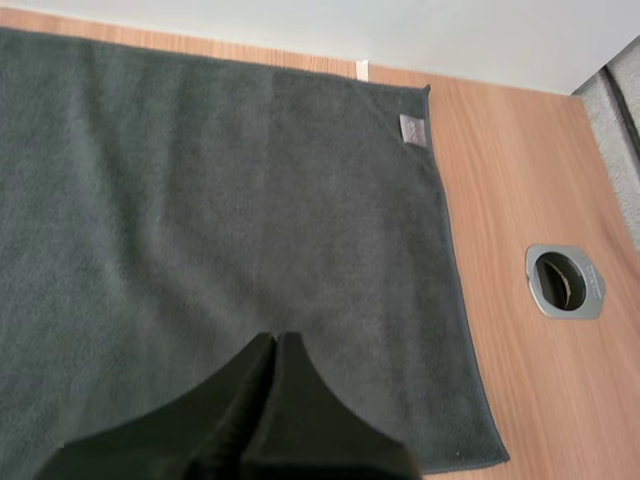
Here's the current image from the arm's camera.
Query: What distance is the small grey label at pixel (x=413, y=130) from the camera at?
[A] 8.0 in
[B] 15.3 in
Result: [B] 15.3 in
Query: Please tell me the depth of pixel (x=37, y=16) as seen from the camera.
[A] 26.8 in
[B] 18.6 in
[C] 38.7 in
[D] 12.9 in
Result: [D] 12.9 in
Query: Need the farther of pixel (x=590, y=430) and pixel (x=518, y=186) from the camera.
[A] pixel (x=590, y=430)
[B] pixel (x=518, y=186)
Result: [B] pixel (x=518, y=186)
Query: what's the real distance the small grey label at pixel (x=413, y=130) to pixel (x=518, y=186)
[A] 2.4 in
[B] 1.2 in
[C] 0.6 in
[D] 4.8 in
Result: [D] 4.8 in
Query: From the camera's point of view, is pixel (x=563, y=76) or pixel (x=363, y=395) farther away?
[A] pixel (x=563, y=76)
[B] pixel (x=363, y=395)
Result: [A] pixel (x=563, y=76)
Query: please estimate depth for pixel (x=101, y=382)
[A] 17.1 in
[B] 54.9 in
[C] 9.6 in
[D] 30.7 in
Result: [C] 9.6 in
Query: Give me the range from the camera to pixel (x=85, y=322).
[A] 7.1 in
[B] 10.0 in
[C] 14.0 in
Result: [B] 10.0 in
